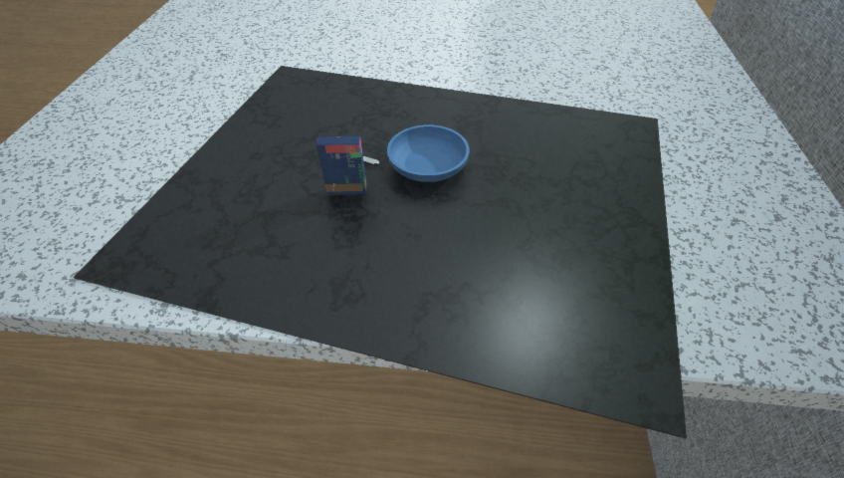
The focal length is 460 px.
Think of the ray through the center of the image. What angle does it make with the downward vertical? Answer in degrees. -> 42
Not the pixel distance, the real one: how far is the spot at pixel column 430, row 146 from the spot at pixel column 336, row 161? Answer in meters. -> 0.118
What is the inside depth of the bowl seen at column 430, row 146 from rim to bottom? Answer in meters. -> 0.018
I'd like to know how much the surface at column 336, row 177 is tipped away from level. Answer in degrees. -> 90
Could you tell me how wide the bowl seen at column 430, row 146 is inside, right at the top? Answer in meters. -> 0.077
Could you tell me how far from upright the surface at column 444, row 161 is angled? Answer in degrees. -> 90
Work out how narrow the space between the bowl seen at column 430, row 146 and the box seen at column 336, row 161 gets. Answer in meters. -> 0.028
